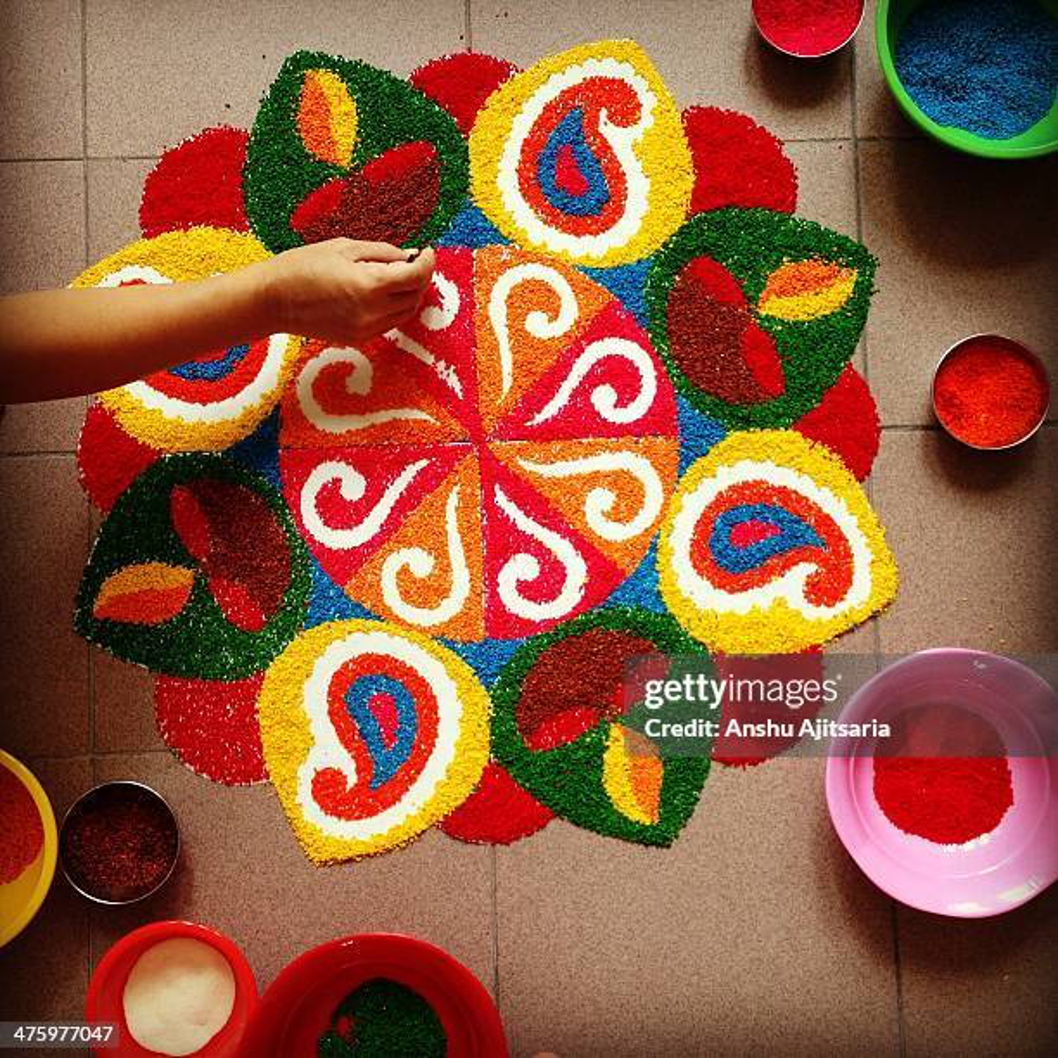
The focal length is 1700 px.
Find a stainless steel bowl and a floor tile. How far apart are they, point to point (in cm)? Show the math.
Stainless steel bowl: pixel (89, 801), depth: about 126.9 cm
Floor tile: pixel (289, 885), depth: about 128.4 cm
Gap across the image: about 16.2 cm
Depth gap = 128.4 - 126.9 = 1.5 cm
Distance = sqrt(gap across the image^2 + depth gap^2) = sqrt(16.2^2 + 1.5^2) = 16.3 cm
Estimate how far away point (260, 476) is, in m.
1.30
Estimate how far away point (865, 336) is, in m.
1.30
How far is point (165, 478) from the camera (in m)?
1.30
